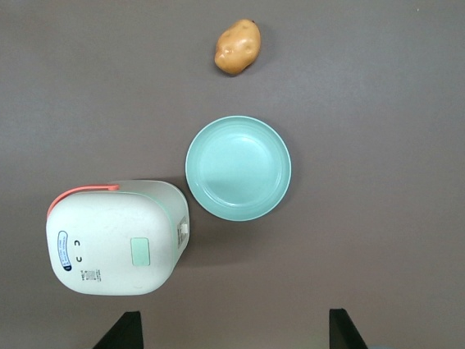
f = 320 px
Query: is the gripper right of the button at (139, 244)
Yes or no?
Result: yes
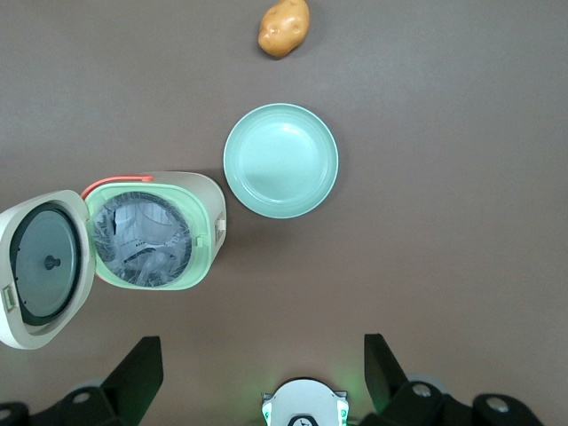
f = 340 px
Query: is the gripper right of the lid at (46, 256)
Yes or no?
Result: yes
